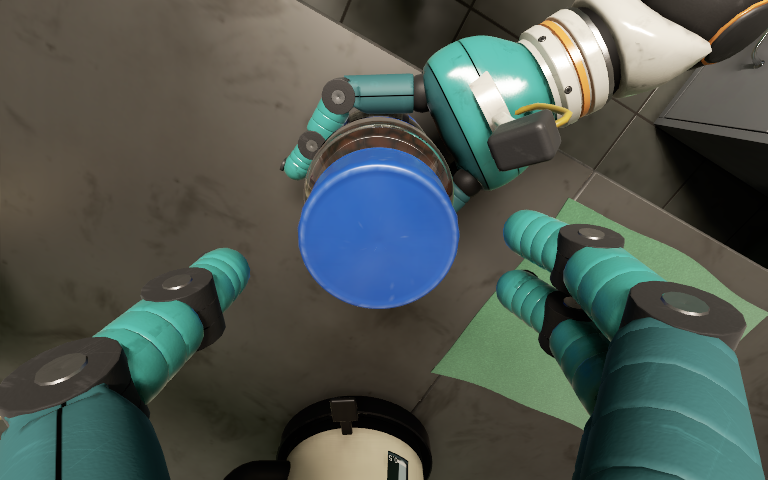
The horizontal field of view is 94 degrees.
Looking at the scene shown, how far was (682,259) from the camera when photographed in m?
0.33

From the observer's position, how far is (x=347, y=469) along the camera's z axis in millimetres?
340

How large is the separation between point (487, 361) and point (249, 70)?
13.72 inches

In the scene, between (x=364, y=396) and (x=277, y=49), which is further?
(x=364, y=396)

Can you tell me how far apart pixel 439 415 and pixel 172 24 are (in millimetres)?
444

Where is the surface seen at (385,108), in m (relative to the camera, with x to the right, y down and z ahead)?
(0.001, -0.079, 0.215)

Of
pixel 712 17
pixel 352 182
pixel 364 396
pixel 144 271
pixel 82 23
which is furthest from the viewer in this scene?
pixel 364 396

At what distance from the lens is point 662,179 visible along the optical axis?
3.898ft

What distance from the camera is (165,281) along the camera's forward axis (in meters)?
0.10

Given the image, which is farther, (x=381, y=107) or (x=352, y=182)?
(x=381, y=107)

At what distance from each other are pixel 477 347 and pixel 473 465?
19.1 cm

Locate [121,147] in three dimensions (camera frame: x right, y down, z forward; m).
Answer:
(-0.209, -0.074, 0.288)

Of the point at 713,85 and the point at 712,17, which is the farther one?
the point at 713,85

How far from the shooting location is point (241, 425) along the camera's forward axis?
42.0 cm

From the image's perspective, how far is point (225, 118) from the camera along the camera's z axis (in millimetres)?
280

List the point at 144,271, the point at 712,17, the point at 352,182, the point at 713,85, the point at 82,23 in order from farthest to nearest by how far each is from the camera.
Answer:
1. the point at 713,85
2. the point at 144,271
3. the point at 82,23
4. the point at 712,17
5. the point at 352,182

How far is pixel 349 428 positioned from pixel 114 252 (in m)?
0.28

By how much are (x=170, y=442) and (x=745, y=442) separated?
535 millimetres

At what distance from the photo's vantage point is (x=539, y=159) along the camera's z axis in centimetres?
15.3

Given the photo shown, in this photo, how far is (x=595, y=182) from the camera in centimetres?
30.4

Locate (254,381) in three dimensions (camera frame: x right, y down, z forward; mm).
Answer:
(-141, 154, 392)

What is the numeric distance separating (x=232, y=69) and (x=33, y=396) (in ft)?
0.84

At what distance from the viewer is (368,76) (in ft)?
0.70
